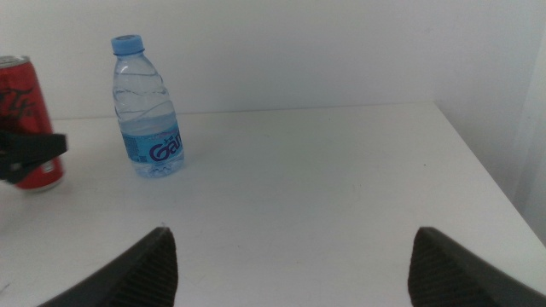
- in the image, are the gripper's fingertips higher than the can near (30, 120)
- No.
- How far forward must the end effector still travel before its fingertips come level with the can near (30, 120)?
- That'd be 311 millimetres.
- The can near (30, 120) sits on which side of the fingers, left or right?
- Left, I think.
